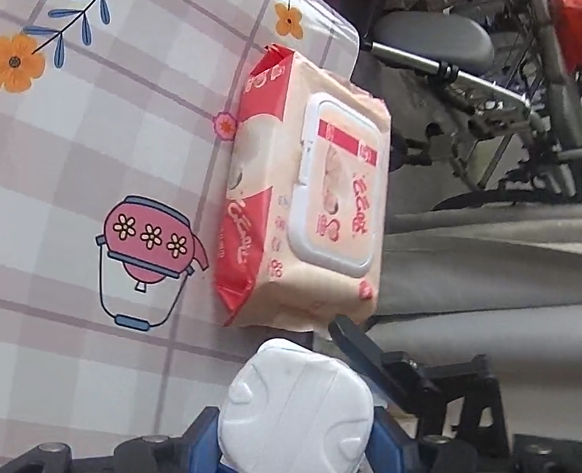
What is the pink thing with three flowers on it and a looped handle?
It is a watering can or pot drawn on the tablecloth.
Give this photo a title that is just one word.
Wipes
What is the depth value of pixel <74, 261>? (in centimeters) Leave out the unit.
23.7
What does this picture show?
A gripper camera looks down at a table with a patterned cloth, where a soft pack stands near a white round object, with a wheeled frame and pale fabric off to the side.
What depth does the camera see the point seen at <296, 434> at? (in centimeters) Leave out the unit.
11.8
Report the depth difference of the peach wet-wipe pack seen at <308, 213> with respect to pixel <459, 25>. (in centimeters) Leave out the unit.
-49.7
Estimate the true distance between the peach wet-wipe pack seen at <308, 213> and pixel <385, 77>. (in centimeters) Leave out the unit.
115.2
